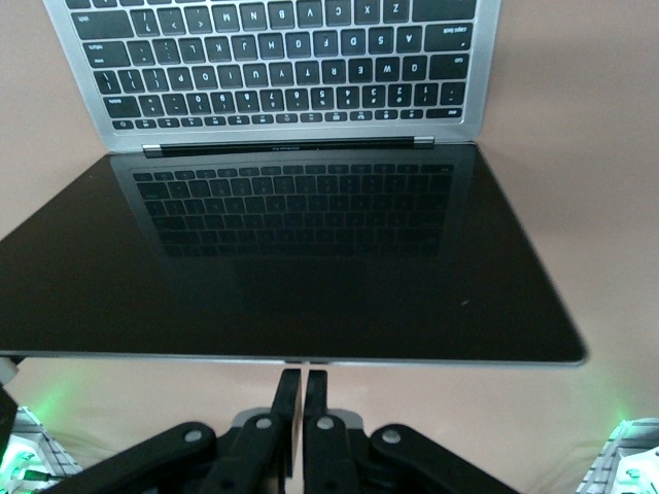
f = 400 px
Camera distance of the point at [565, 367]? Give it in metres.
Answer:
Close to 0.16 m.
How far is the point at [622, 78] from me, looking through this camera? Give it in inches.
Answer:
About 11 in.
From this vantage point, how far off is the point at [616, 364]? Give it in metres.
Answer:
0.45 m, roughly.
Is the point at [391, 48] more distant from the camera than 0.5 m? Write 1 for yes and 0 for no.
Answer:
0
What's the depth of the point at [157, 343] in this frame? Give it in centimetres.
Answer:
About 18 cm from the camera.
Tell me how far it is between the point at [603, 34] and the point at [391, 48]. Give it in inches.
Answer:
approx 6 in
